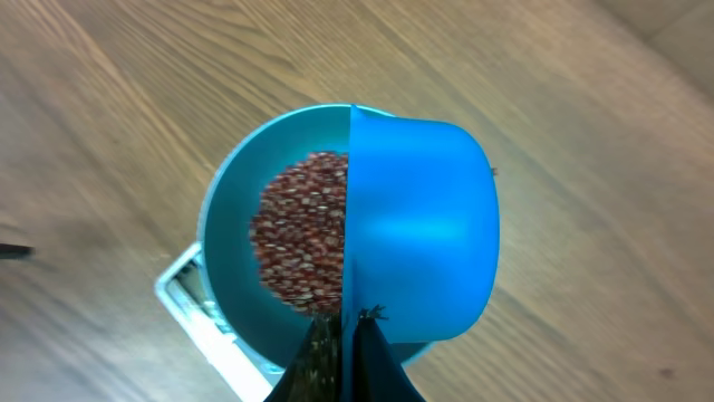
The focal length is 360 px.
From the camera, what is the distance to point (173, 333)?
0.31 meters

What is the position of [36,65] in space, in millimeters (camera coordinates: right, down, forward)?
(-305, -128, 344)

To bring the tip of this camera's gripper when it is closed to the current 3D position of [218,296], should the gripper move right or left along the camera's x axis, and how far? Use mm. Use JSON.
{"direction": "left", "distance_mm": 82}

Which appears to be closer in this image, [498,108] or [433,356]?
[433,356]

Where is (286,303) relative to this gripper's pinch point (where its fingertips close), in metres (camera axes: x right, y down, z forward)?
(-0.047, 0.038, 0.158)

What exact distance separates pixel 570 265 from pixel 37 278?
0.47 metres

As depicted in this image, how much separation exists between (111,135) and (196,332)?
19.8 cm

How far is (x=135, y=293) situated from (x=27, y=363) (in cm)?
10.8

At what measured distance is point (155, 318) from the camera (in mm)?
313

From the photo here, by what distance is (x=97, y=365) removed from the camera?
12.16 inches

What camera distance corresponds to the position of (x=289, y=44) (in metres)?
0.34

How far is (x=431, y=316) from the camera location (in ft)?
0.36

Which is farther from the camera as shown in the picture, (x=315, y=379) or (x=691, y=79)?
(x=691, y=79)

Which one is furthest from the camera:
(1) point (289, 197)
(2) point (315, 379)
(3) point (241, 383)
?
(3) point (241, 383)

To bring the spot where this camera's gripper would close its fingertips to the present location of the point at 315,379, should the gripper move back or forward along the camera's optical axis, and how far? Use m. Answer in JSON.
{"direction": "back", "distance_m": 0.035}

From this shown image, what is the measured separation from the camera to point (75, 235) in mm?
323

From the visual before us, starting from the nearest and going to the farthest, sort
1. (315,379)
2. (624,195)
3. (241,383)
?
(315,379), (241,383), (624,195)

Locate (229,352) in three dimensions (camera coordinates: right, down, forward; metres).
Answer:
(-0.102, 0.125, 0.294)

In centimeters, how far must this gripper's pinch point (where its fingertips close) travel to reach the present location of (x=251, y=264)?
17.3

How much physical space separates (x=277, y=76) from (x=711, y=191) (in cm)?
40.4

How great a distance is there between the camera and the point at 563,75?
1.097 ft

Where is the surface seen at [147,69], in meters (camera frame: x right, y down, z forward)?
(-0.196, -0.123, 0.341)

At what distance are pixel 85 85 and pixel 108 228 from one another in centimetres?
14.0

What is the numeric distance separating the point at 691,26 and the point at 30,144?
594 mm

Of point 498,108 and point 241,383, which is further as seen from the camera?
point 498,108

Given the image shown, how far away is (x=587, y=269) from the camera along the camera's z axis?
12.28 inches

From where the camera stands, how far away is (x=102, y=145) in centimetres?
33.3
